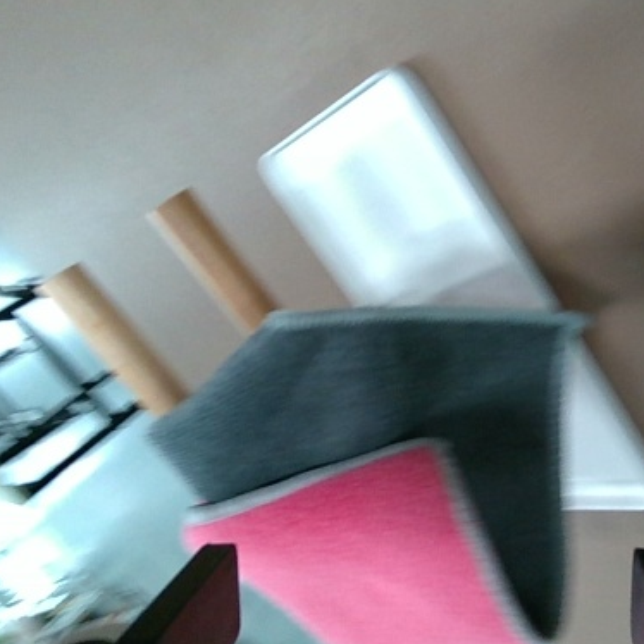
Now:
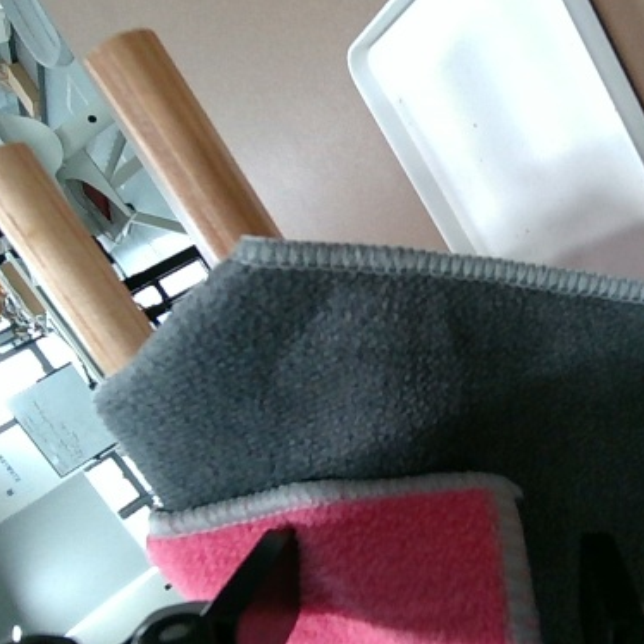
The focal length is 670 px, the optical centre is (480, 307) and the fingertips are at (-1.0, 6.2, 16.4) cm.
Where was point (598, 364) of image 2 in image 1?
[482, 361]
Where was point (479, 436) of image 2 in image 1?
[421, 415]
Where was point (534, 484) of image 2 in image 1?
[460, 436]
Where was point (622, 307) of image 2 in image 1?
[497, 322]
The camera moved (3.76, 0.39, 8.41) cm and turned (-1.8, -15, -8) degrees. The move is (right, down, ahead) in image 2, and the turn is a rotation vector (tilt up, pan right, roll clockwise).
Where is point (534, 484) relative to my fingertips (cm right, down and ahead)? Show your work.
Same point in image 1: (460, 436)
Lens distortion: small
Without the rotation = (460, 436) rotated by (1.8, 15, 8) degrees = (620, 425)
Parallax in x = 620 − 534 = 86 px
Pixels from centre = 620 − 480 = 140 px
Depth = (focal length × move right − pixels from centre × move ahead) ÷ parallax = (670 × 3.76 − 140 × 8.41) ÷ 86 = (2519.2 − 1177.4) ÷ 86 = 1341.8 ÷ 86 = 15.6 cm
Right of the camera = (x − centre x) × depth ÷ focal length = (534 − 480) × 15.6 ÷ 670 = 1.3 cm
Down from the camera = (y − centre y) × depth ÷ focal length = (484 − 307) × 15.6 ÷ 670 = 4.1 cm
Offset = (right, down, depth) − fingertips = (1.3, 4.1, 15.6) − (-1.0, 6.2, 16.4) = (2.3, -2.1, -0.8) cm
Between the fingers? no
